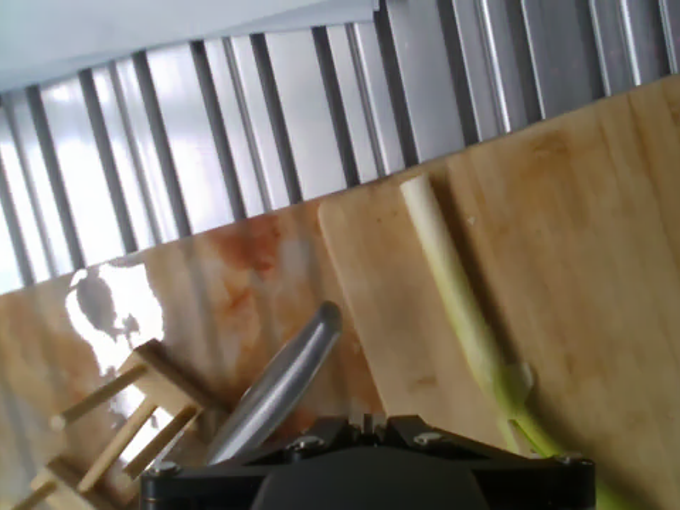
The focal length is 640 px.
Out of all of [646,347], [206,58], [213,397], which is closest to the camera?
[646,347]

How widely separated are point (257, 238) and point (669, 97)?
0.879 feet

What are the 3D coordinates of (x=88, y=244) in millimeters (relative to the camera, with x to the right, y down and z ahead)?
(-173, -7, 455)

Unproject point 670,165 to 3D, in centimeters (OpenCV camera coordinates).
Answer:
(19.2, -5.2, 36.3)

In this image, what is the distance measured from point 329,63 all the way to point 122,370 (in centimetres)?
25.0

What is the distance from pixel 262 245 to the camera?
43.3 centimetres

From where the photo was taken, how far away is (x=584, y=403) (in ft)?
1.286

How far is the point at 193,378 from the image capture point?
455 mm

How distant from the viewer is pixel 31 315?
47.0 centimetres

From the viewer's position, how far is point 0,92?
1.477 ft

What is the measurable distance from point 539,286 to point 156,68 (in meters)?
0.284

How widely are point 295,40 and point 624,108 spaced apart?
0.675 ft

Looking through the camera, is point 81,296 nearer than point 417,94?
No

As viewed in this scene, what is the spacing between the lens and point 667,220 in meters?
0.367

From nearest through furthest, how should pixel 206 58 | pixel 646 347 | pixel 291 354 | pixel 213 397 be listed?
pixel 291 354 → pixel 646 347 → pixel 206 58 → pixel 213 397

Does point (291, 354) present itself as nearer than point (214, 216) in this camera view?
Yes

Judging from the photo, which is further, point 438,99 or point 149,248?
point 149,248

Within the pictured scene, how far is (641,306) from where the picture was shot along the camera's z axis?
37.7cm

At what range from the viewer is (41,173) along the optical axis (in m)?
0.454

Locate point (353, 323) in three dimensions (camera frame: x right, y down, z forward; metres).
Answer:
(0.009, 0.044, 0.414)

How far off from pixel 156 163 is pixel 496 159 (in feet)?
0.738

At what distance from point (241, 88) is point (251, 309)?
0.482ft

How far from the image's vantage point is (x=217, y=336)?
448mm
